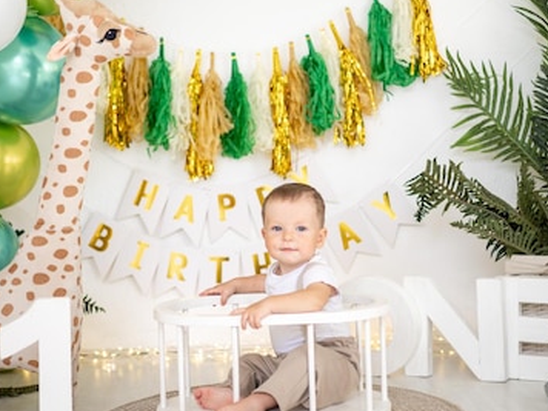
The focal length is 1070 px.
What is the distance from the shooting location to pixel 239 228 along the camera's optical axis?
11.6 feet

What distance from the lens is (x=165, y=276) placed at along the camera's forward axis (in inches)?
140

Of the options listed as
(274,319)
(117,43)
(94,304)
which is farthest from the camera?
(94,304)

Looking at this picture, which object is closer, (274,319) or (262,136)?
(274,319)

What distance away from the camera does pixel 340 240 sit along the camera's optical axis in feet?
11.7

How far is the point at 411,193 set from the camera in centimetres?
331

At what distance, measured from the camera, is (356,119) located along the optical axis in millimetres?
3493

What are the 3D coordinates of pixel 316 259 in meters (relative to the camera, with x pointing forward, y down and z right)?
(2.55, 0.13, 0.10)

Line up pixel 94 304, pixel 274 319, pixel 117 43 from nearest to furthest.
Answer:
pixel 274 319 → pixel 117 43 → pixel 94 304

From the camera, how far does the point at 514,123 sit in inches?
129

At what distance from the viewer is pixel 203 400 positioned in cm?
241

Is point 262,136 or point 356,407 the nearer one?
point 356,407

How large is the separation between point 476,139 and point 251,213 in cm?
77

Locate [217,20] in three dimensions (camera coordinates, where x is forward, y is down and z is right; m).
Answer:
(3.56, -0.61, -0.19)

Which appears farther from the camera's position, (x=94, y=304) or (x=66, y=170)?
(x=94, y=304)

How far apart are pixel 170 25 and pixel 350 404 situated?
1602 millimetres

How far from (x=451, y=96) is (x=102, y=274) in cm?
130

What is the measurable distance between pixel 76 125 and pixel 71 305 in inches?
17.4

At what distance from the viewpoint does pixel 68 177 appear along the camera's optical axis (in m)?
2.60

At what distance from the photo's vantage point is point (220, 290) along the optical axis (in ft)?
8.90

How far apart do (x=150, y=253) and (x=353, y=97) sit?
84 cm

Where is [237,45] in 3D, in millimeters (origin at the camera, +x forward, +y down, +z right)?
(3558, -531, -120)

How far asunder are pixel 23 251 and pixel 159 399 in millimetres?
516
